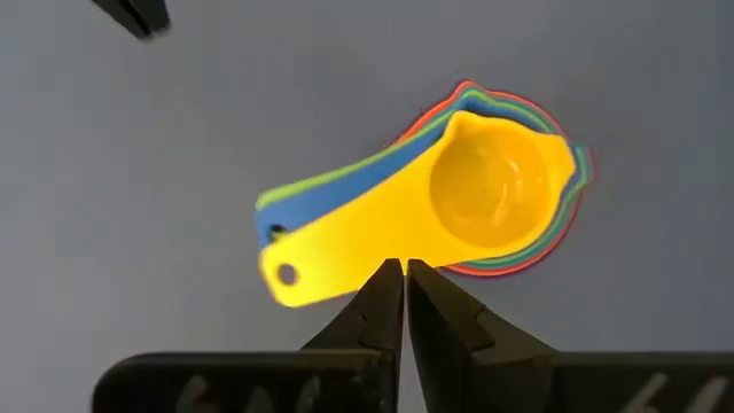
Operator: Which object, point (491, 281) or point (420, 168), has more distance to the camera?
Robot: Point (491, 281).
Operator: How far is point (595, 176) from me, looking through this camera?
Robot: 21.4cm.
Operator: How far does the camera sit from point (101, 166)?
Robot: 21.7cm.
